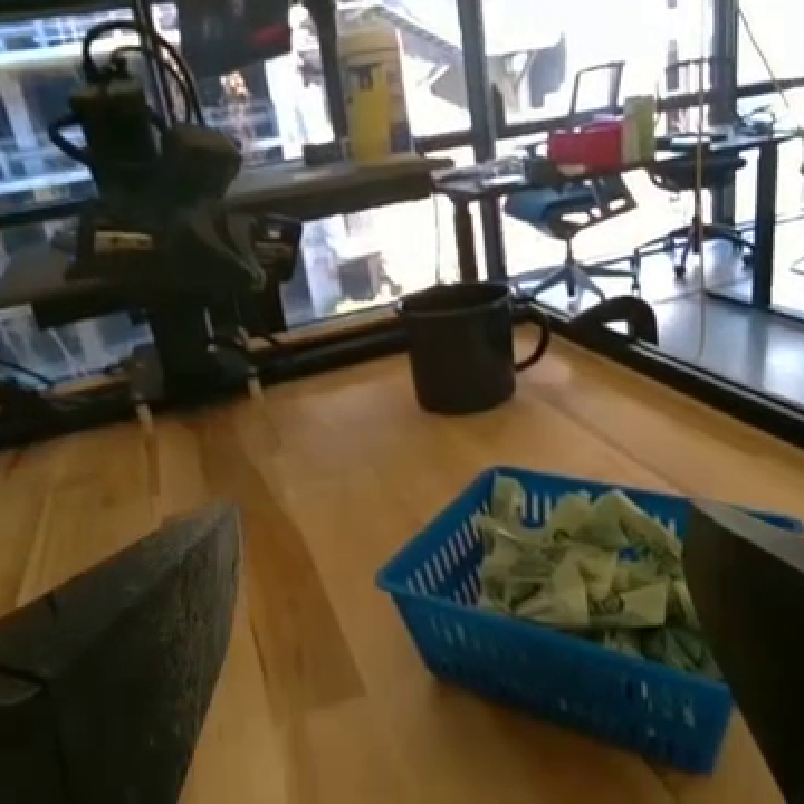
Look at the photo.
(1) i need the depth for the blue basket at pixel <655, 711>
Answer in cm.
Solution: Estimated at 26.2 centimetres.
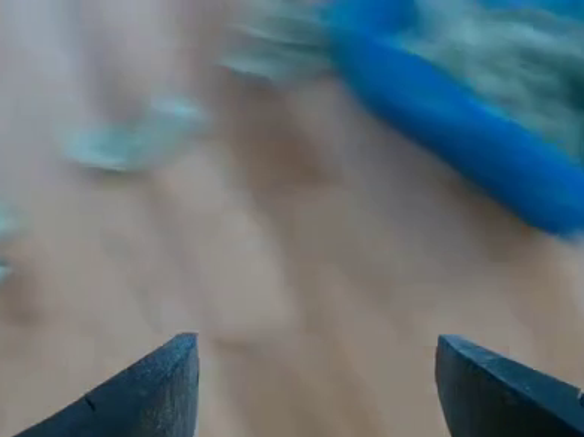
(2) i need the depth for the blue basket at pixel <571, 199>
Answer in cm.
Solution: Estimated at 18.9 centimetres.
